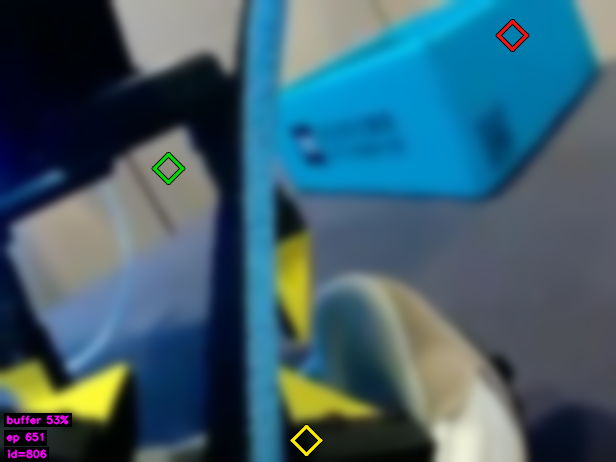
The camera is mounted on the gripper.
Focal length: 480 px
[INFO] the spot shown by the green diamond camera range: 70.4 in
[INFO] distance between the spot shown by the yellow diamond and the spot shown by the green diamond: 71.3 in
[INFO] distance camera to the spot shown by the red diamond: 15.8 in
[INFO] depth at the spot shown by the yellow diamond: 3.3 in
